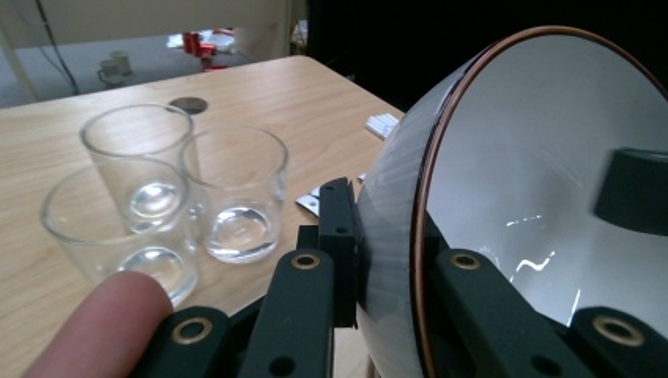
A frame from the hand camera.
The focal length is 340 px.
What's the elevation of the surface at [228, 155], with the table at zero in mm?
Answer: Its height is 60 millimeters.
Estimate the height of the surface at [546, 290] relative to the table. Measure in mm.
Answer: Its height is 98 millimeters.
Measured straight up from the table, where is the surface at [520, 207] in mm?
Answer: It's 124 millimeters up.
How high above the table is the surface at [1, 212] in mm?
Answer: It's 0 millimeters up.
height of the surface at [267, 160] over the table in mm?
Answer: It's 64 millimeters up.
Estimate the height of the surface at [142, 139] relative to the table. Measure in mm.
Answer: Its height is 60 millimeters.
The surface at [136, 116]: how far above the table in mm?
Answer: Its height is 76 millimeters.
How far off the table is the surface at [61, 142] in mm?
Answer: It's 0 millimeters up.
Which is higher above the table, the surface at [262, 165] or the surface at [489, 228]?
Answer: The surface at [489, 228] is higher.
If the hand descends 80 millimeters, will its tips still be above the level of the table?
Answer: yes
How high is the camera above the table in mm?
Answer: The camera is at 229 millimeters.
